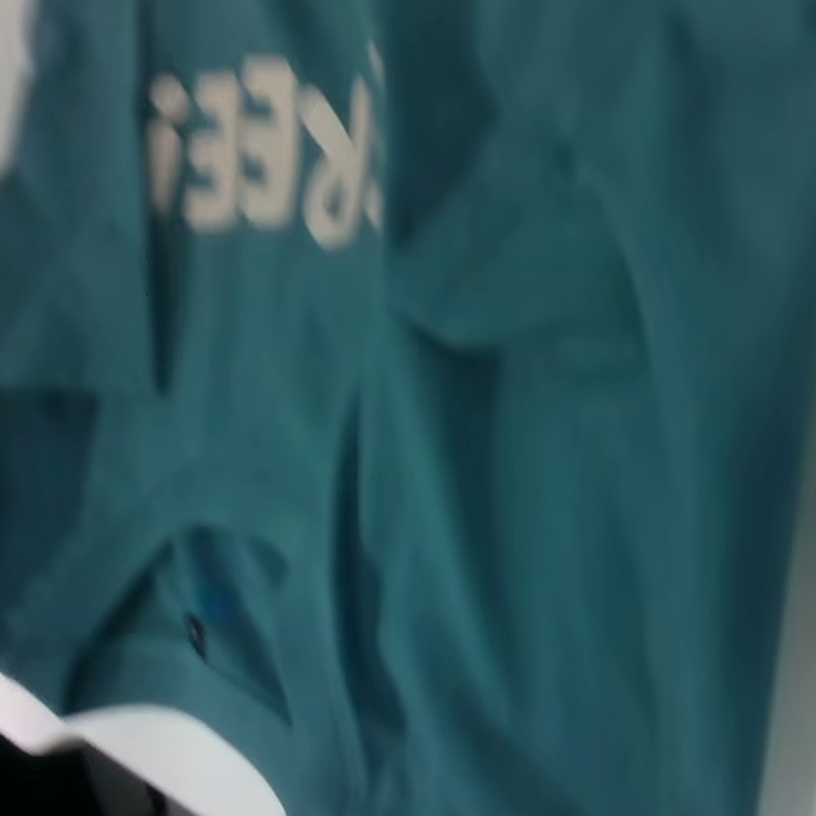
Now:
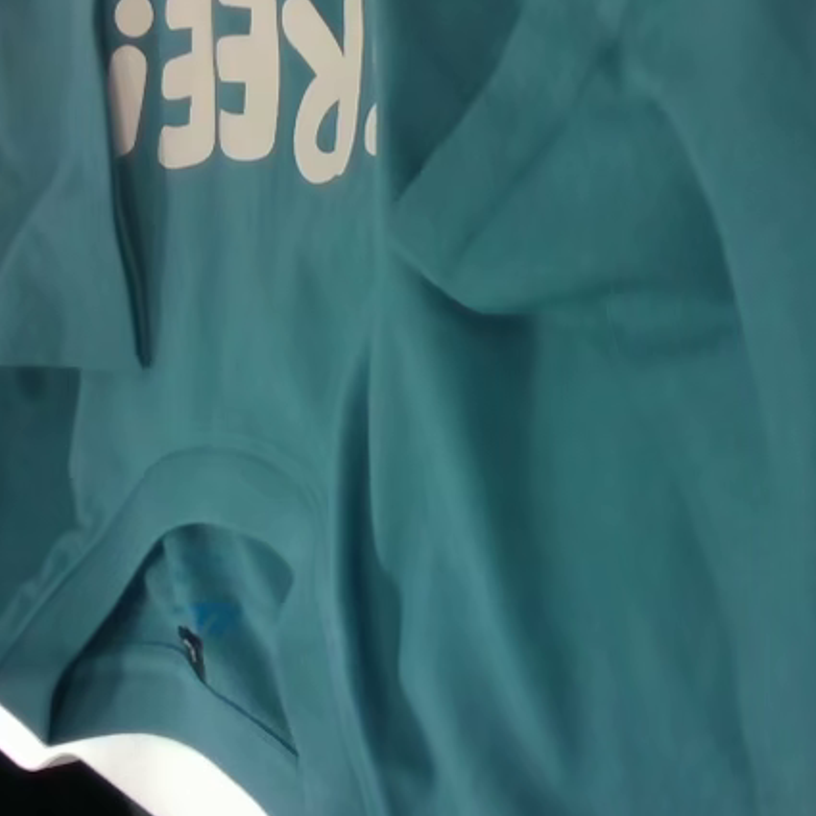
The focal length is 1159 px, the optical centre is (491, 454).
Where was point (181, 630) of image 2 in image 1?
[186, 617]
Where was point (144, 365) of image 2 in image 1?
[161, 392]
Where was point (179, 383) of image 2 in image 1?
[194, 406]
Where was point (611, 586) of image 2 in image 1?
[553, 565]
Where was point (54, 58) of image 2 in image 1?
[94, 128]
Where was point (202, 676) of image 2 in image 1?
[204, 656]
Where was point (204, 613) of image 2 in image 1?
[207, 602]
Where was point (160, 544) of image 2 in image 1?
[169, 543]
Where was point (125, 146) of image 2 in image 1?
[157, 207]
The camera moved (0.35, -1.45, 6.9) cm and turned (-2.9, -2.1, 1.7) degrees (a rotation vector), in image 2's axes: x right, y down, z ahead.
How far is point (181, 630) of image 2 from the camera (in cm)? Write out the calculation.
Same point in image 1: (186, 617)
Lens distortion: small
With the camera's turn undone = (186, 617) rotated by (2.9, 2.1, -1.7) degrees = (237, 565)
Shift in y = 565 - 630 = -65 px
Pixels from centre = 565 - 454 = 111 px
Depth = (focal length * move down - pixels from centre * move ahead) / shift = (1159 * (-1.45) - 111 * 6.9) / (-65) = (-1680.55 - 765.9) / (-65) = -2446.45 / (-65) = 37.6 cm
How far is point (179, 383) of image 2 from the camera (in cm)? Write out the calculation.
Same point in image 1: (194, 406)
Lens distortion: small
With the camera's turn undone = (194, 406) rotated by (2.9, 2.1, -1.7) degrees = (236, 356)
Shift in x = 236 - 179 = 57 px
Pixels from centre = 236 - 491 = -255 px
Depth = (focal length * move right - pixels from centre * move ahead) / shift = (1159 * 0.35 - (-255) * 6.9) / 57 = (405.65 - (-1759.5)) / 57 = 2165.15 / 57 = 38.0 cm
